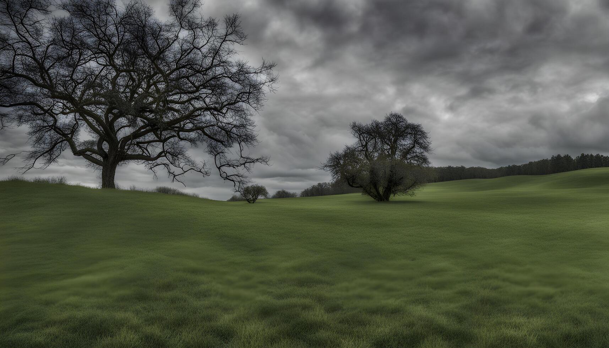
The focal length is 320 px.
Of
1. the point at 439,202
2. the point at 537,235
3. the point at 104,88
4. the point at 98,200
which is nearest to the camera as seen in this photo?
the point at 537,235

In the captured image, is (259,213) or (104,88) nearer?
(259,213)

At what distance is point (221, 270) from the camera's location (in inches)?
347

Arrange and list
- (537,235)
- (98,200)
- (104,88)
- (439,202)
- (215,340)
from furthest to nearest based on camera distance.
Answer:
(439,202), (104,88), (98,200), (537,235), (215,340)

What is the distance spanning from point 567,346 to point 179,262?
29.3ft

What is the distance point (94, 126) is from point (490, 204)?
110 feet

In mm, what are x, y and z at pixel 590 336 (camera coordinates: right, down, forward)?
(4932, 2812, 5492)

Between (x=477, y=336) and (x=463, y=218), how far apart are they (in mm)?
13676

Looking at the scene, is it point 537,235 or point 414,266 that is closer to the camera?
point 414,266

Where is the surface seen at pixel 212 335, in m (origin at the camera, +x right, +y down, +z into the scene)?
(-1.56, 2.74, 5.40)

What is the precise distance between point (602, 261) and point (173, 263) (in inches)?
511

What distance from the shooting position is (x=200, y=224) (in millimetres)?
14602

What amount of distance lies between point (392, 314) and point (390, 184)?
25356mm

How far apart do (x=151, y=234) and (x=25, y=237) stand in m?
4.30

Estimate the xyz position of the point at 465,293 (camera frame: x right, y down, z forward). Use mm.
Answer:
(3761, 2796, 7418)

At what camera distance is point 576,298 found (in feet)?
23.3

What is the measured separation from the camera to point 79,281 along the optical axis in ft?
25.1

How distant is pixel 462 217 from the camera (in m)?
18.0

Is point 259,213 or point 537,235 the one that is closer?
point 537,235

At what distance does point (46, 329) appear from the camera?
5.45 m

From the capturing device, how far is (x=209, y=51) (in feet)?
88.0

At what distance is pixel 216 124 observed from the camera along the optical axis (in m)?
27.7

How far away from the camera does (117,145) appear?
26688 millimetres
